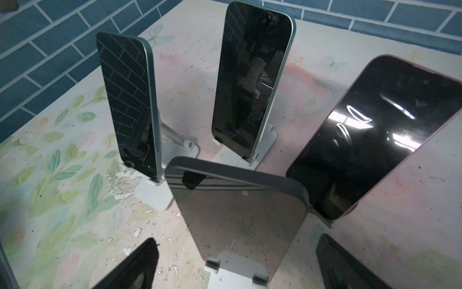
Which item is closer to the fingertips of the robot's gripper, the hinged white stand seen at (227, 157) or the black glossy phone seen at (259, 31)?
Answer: The black glossy phone.
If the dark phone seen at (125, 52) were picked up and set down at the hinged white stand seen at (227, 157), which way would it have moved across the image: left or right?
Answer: Right.
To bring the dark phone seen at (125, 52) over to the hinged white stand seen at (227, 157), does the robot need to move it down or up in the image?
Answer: Down.
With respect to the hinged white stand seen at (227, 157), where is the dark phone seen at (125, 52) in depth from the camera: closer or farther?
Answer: Closer.
